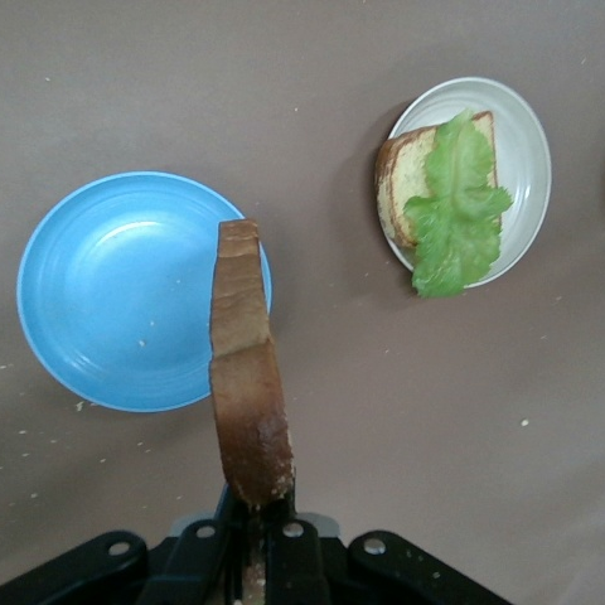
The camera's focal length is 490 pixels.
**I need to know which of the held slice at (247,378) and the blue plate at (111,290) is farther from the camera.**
the blue plate

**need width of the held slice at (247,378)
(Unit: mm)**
16mm

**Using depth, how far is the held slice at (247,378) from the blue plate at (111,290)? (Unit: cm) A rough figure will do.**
32cm

